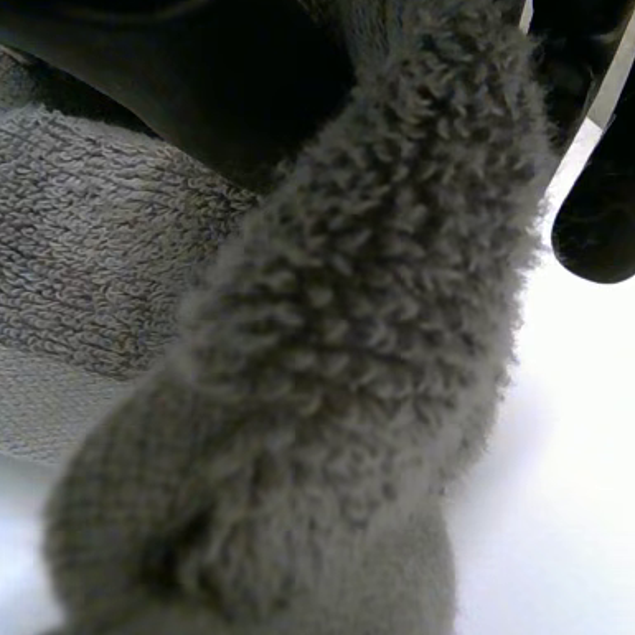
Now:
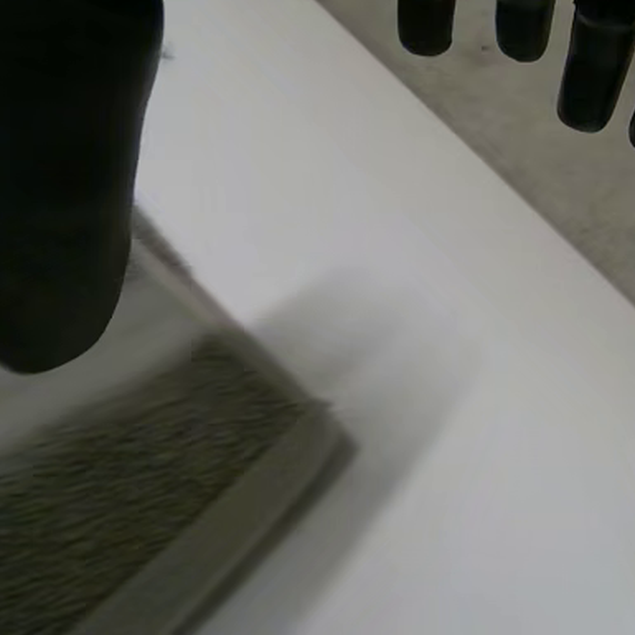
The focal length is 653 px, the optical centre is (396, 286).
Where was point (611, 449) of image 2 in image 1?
out of view
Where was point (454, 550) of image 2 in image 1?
out of view
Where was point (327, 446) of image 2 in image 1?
out of view
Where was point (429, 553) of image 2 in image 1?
out of view
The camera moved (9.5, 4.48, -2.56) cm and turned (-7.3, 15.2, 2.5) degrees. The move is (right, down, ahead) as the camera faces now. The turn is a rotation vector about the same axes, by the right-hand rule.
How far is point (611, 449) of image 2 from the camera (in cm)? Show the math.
Match in image 1: out of view, so can't triangulate
Depth by eye ~ 40.3 cm
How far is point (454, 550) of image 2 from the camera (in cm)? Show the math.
Match in image 1: out of view, so can't triangulate
Depth by eye ~ 27.1 cm
